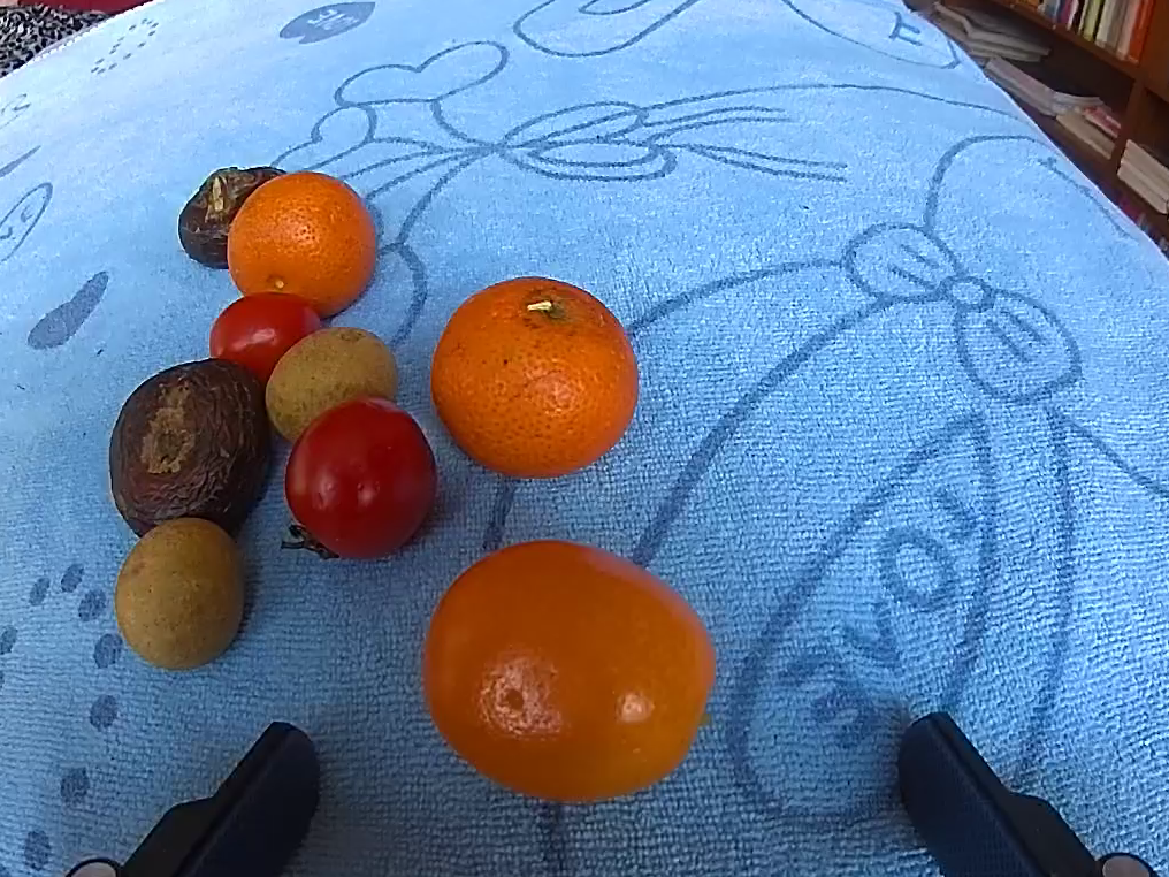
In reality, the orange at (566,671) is 3.9 cm wide.
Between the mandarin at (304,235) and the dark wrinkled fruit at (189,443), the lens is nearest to the dark wrinkled fruit.
